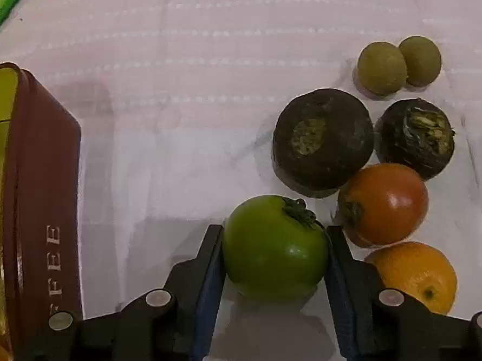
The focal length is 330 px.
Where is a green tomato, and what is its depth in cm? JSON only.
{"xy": [275, 250], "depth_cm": 9.7}
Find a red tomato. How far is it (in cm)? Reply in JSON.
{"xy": [384, 203], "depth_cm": 11.3}
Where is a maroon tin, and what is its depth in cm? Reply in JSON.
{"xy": [47, 194], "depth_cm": 10.8}
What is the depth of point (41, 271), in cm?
9.3
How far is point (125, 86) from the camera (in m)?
0.152
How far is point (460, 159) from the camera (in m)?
0.149
